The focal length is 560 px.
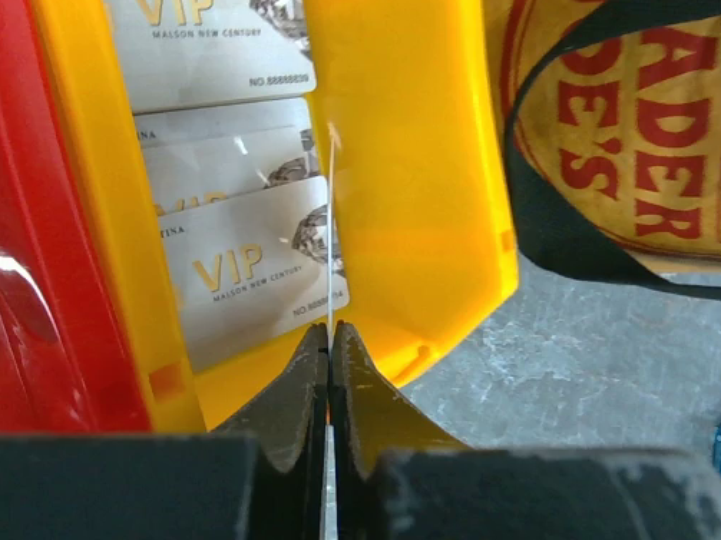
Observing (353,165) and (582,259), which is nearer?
(353,165)

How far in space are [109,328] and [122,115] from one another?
1.50 inches

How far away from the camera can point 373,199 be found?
0.672ft

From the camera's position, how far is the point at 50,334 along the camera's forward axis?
9.9cm

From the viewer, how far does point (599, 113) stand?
0.211 meters

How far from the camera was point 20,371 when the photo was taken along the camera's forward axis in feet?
0.505

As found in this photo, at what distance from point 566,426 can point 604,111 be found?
0.731 feet

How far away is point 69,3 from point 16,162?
0.092 feet

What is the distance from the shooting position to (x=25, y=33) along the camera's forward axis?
0.088 metres

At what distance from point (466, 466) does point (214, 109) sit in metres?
0.174

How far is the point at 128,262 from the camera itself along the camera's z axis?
0.099 m

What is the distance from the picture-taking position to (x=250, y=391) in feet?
0.575

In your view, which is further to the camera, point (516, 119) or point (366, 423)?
point (516, 119)

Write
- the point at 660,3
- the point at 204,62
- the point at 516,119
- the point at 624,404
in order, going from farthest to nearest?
the point at 624,404, the point at 516,119, the point at 204,62, the point at 660,3

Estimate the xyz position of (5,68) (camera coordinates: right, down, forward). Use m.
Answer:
(-0.057, -0.033, 0.087)

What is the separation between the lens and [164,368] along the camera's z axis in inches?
4.14

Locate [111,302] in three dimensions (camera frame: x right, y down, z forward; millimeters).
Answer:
(-45, 6, 99)

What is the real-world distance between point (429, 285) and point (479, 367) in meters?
0.117

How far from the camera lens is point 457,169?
6.88 inches

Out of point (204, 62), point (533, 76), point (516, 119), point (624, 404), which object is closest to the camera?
point (204, 62)

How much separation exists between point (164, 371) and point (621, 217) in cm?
19.6

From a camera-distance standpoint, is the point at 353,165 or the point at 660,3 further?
the point at 353,165

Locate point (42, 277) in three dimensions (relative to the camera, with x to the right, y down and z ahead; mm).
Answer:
(-54, 1, 93)
